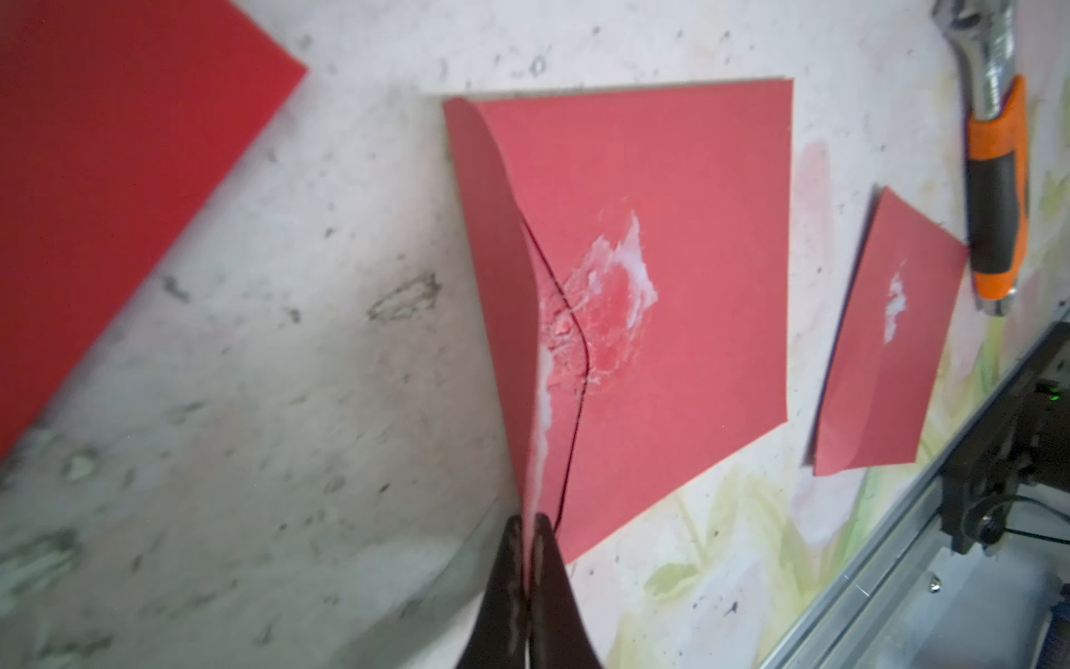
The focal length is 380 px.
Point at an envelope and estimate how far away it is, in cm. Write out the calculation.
Position in the image: (626, 193)
Edge pixels: (617, 92), (641, 511)
Size in the image = √((641 − 617)² + (511 − 92)²) = 420 px
Physical size ≈ 11.0 cm
Distance from the camera = focal length × physical size ÷ size in the image = 380 × 11.0 ÷ 420 = 10.0 cm
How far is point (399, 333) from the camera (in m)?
0.077
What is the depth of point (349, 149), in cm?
6.8
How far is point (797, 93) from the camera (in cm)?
11.8
